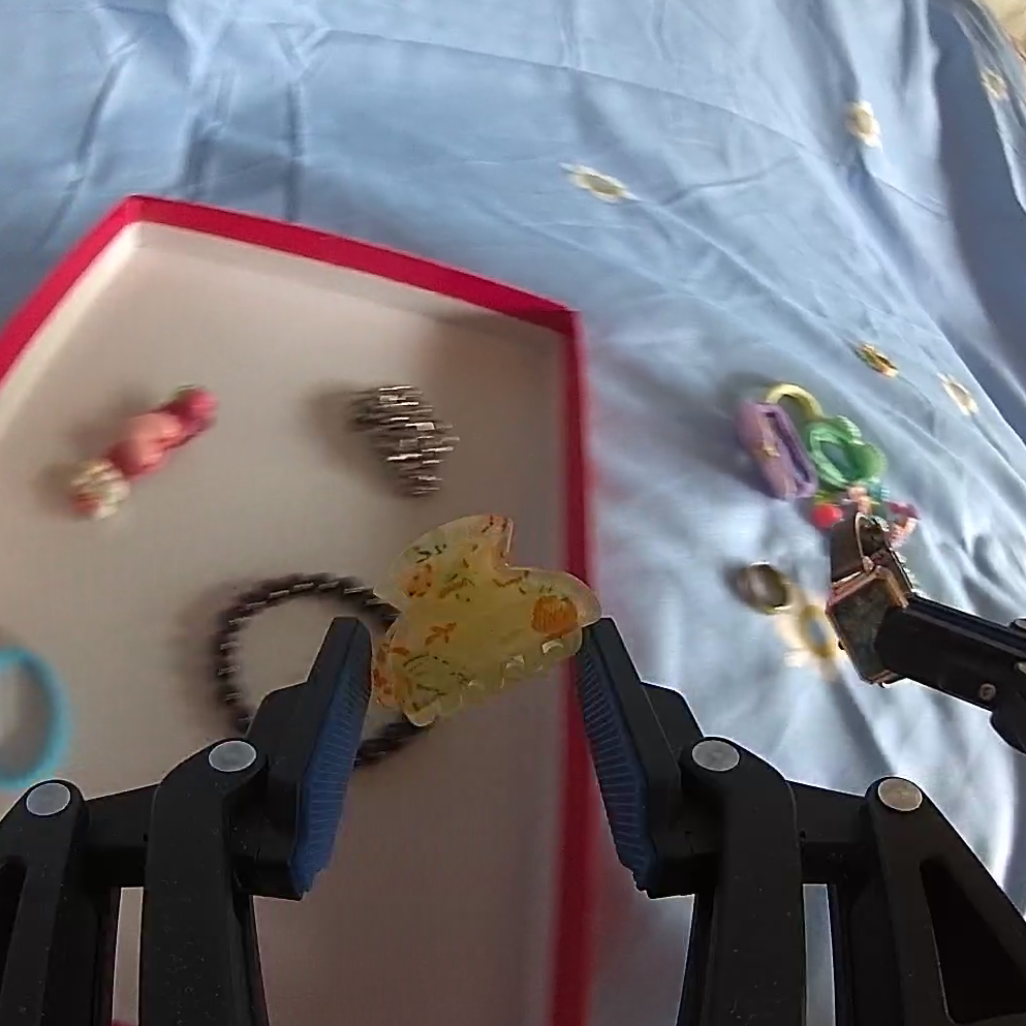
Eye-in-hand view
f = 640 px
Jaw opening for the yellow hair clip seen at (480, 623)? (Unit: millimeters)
36mm
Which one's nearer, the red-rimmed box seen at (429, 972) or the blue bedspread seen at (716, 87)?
the red-rimmed box
